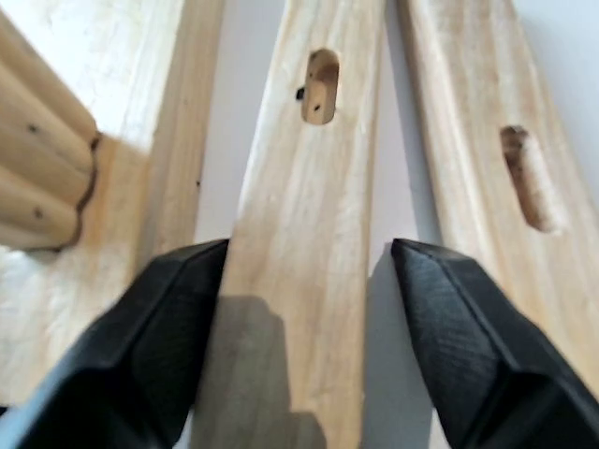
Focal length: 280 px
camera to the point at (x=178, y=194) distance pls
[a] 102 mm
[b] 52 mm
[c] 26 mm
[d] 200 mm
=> [a] 102 mm
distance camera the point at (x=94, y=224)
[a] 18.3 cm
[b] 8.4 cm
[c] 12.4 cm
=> [b] 8.4 cm
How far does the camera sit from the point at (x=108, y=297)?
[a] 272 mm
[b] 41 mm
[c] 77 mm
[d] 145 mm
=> [c] 77 mm
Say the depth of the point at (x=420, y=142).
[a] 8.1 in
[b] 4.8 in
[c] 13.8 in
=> [b] 4.8 in
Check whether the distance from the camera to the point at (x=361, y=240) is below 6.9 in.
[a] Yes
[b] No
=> [a] Yes
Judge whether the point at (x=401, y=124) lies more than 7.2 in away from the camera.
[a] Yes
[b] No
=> [b] No
